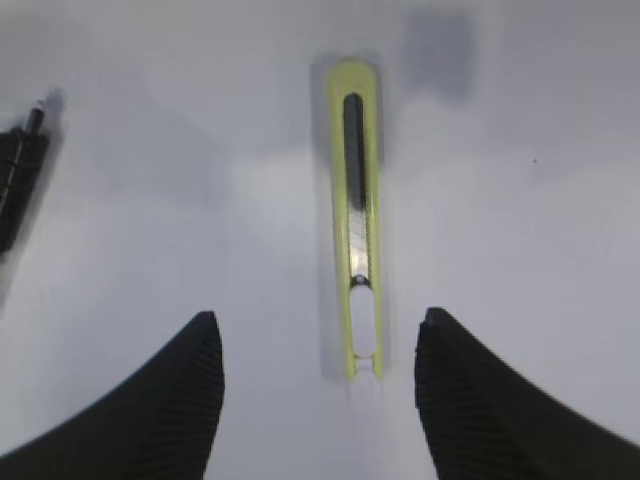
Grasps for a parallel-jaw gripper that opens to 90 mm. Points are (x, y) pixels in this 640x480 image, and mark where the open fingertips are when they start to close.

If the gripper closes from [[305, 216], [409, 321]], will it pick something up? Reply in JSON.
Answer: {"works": false, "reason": "slips"}

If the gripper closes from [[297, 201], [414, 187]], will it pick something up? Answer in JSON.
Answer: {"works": true}

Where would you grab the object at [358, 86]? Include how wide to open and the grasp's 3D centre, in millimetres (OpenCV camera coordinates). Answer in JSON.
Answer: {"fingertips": [[283, 291], [437, 250]], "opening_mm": 59, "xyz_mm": [14, 19, 182]}

